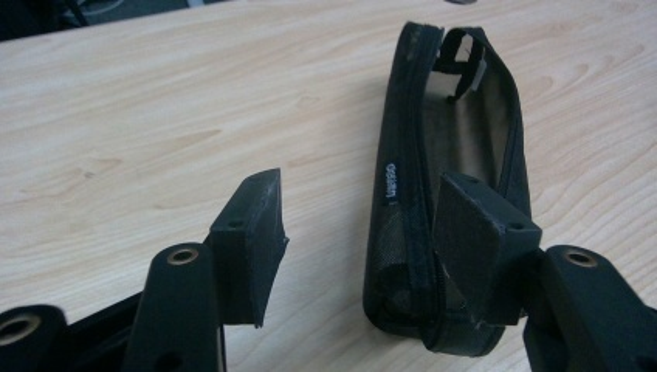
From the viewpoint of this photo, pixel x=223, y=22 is 34.6 centimeters away.
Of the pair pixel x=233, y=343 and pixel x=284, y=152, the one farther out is pixel x=284, y=152.
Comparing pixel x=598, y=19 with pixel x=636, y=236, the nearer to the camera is pixel x=636, y=236.
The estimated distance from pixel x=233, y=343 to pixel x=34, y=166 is 19.1 centimeters.
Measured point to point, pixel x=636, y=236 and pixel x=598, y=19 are 29.3 centimeters apart.
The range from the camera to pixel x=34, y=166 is 23.1 centimeters.
